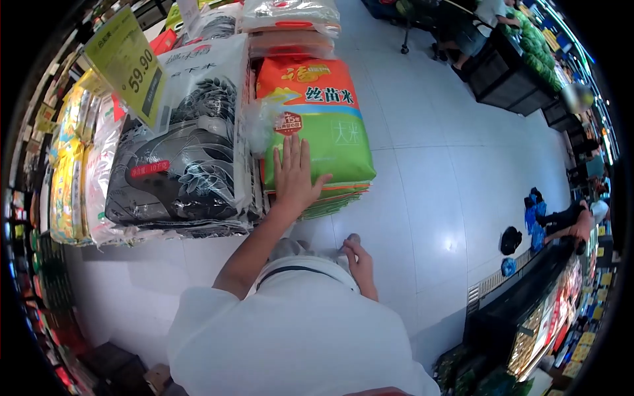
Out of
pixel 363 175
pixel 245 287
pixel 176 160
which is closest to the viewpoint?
pixel 176 160

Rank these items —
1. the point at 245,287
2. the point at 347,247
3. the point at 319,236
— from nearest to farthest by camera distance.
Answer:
the point at 245,287 < the point at 347,247 < the point at 319,236

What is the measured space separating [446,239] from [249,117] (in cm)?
185.0

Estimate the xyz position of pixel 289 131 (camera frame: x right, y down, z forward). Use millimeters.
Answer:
(-59, -170, 444)

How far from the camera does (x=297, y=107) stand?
1.489 ft

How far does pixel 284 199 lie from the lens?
42.9cm

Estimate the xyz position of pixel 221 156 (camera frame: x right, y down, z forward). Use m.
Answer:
(-0.141, -0.075, 0.278)

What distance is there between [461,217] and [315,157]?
179.7 centimetres

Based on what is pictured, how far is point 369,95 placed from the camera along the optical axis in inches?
66.36

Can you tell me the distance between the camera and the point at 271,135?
42.9 centimetres

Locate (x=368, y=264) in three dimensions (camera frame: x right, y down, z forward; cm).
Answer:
(14.4, 15.9, 52.5)

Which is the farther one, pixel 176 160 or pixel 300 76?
pixel 300 76

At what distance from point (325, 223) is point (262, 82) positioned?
1153 millimetres

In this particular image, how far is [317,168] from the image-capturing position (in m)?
0.465

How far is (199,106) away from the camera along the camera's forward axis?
27.5cm

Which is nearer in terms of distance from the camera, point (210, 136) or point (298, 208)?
point (210, 136)

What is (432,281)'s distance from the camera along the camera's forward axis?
1.529 m

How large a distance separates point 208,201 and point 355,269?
40.6cm

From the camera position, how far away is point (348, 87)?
0.511 metres

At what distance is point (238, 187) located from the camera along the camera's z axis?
293mm

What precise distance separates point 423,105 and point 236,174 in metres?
2.049

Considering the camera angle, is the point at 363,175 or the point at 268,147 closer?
the point at 268,147

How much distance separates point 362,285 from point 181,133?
532 millimetres
